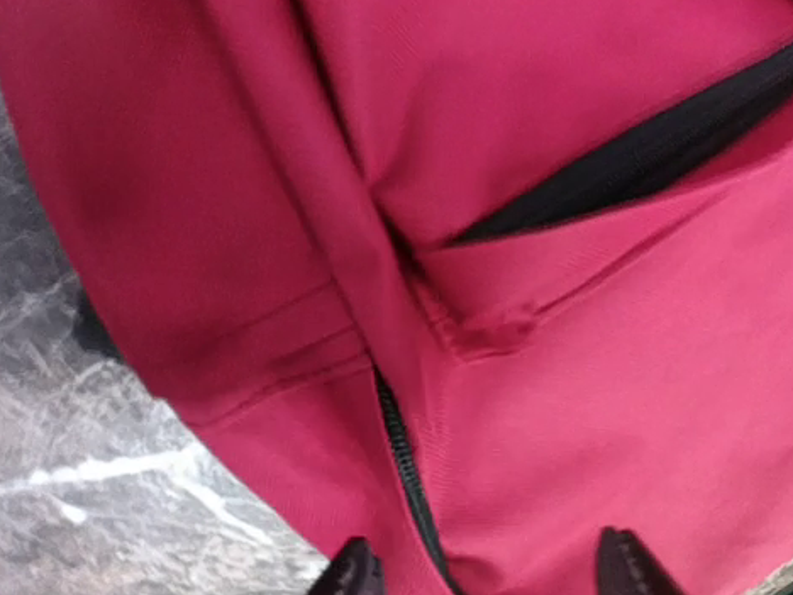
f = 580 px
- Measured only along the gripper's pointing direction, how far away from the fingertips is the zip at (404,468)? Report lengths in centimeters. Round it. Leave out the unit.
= 5
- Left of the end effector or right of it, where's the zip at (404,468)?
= left
